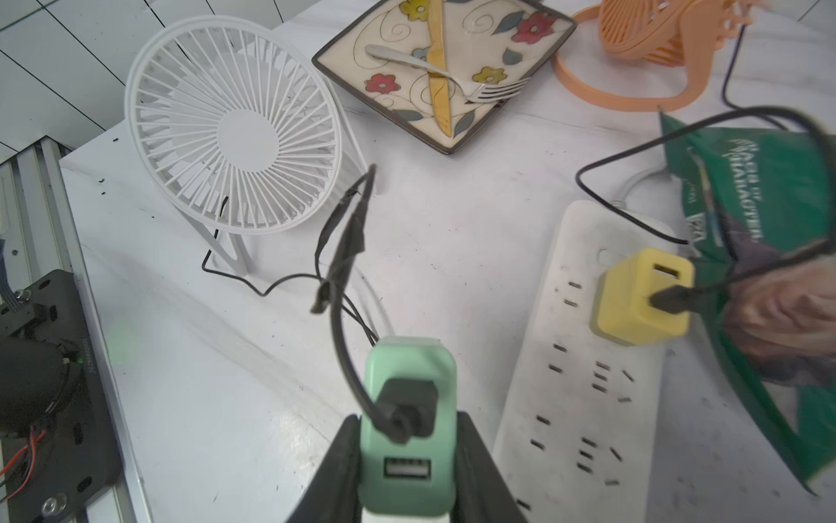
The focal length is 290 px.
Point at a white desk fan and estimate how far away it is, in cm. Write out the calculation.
Position in the image: (232, 127)
Endpoints: (161, 188), (309, 61)
Span in the image = √((309 - 161)² + (188 - 61)²) = 195 px
True span ≈ 11.9 cm
Depth = focal length · true span / span in the image = 290 · 11.9 / 195 = 17.7 cm
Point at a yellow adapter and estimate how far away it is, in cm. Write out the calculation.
Position in the image: (642, 299)
Endpoints: (637, 345), (647, 247)
Span in the image = √((647 - 637)² + (345 - 247)²) = 99 px
True span ≈ 5.2 cm
Depth = focal length · true span / span in the image = 290 · 5.2 / 99 = 15.2 cm
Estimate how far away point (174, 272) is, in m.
0.270
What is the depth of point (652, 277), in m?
0.153
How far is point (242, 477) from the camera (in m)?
0.202
